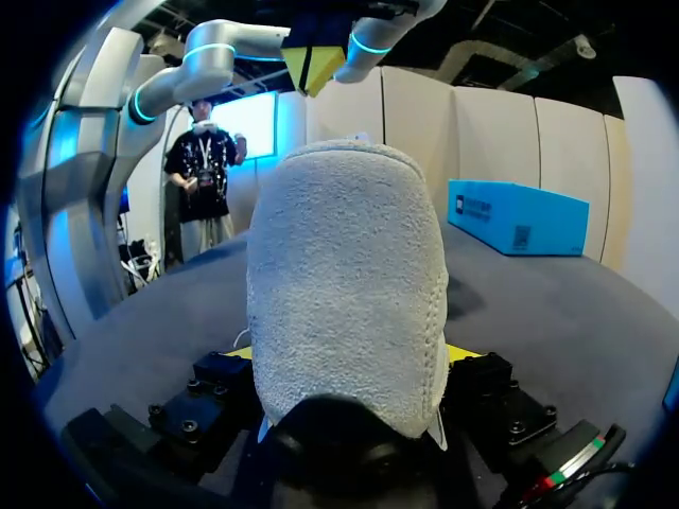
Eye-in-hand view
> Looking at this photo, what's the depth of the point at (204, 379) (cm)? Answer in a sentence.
The camera sees the point at (204, 379) at a depth of 6.0 cm.
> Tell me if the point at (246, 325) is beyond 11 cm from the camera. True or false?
true
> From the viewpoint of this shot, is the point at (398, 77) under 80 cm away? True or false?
false
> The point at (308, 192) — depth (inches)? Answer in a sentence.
The point at (308, 192) sits 2.4 in from the camera.
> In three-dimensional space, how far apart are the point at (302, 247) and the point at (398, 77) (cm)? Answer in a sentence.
The point at (302, 247) and the point at (398, 77) sit about 193.4 cm from each other.
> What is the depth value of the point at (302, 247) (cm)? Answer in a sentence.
The camera sees the point at (302, 247) at a depth of 6.2 cm.
